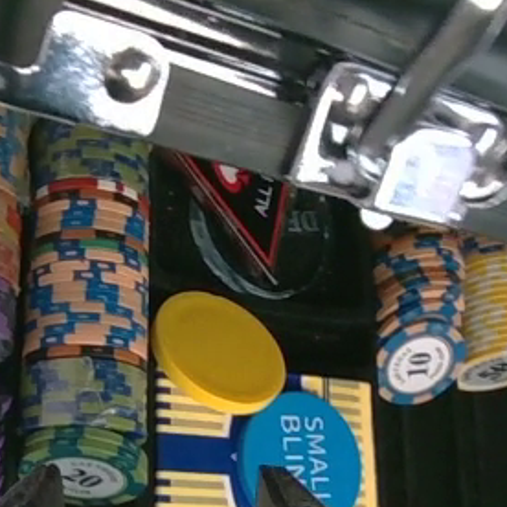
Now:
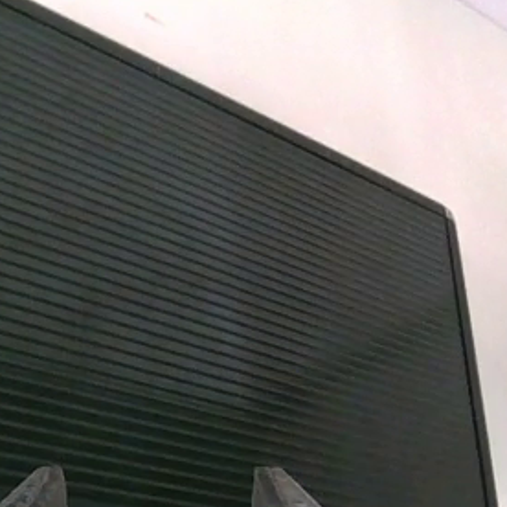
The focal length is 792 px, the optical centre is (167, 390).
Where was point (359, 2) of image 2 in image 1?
out of view
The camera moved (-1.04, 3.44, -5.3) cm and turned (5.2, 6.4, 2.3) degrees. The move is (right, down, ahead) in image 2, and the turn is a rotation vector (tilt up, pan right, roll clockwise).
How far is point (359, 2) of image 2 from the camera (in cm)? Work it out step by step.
Same point in image 1: out of view, so can't triangulate
Depth ≈ 54.8 cm
